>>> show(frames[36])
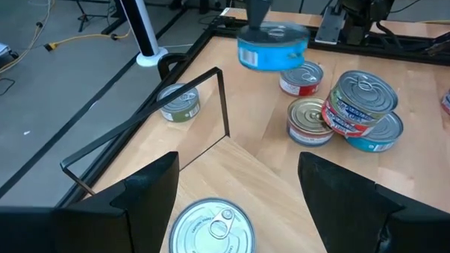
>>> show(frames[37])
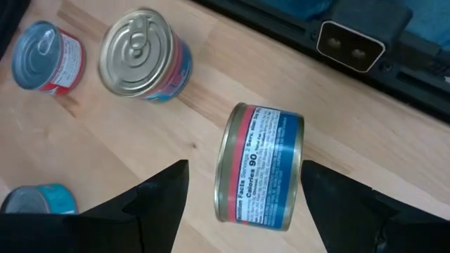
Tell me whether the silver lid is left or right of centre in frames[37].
Left.
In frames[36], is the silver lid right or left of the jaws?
Right.
